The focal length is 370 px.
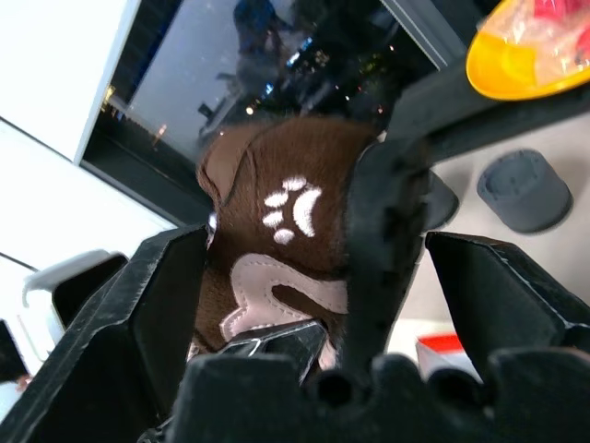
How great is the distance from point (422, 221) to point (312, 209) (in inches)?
1.12

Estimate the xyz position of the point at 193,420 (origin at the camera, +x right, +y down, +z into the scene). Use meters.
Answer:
(-0.011, 0.024, 0.043)

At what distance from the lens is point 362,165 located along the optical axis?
0.09m

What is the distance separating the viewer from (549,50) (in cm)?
31.8

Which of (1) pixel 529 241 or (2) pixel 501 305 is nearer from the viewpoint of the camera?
(2) pixel 501 305

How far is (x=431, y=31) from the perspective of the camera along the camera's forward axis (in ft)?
2.12

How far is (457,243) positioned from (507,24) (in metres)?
0.37

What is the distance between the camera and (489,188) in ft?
1.09

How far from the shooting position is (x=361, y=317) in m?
0.10

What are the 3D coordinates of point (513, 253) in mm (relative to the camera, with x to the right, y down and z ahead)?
(46, 7, 74)

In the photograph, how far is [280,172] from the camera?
10.0 centimetres

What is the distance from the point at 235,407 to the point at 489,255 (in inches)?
2.33

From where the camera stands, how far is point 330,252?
0.315 feet

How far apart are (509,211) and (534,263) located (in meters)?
0.28

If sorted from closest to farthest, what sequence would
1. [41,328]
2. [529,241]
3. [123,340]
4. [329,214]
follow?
[123,340] < [329,214] < [41,328] < [529,241]

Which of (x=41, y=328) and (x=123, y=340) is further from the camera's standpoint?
(x=41, y=328)

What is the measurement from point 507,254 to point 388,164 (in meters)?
0.03

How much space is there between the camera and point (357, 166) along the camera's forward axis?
9.2cm

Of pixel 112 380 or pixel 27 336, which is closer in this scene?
pixel 112 380

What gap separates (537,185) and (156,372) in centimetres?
34.0

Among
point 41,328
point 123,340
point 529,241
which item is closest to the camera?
point 123,340

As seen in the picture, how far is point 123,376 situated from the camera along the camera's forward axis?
62 mm

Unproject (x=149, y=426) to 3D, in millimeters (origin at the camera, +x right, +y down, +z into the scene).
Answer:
(-26, 39, 68)
